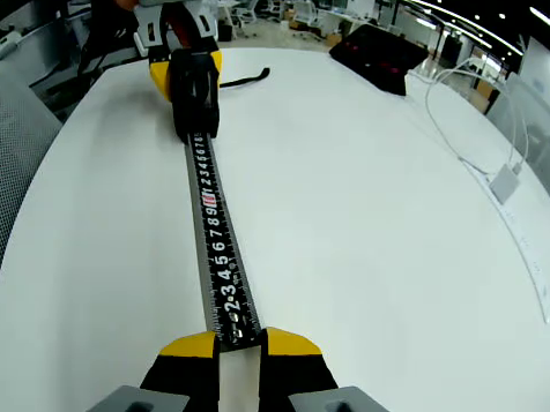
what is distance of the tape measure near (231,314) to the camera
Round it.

The range from the camera to the tape measure near (231,314) is 0.12 meters.

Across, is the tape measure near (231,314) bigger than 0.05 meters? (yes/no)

no

